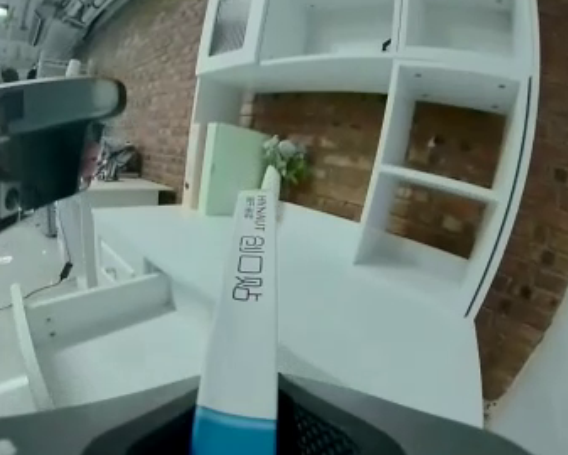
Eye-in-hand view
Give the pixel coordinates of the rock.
Can't see any rock.
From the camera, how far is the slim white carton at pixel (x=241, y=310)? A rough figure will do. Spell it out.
Ten centimetres.
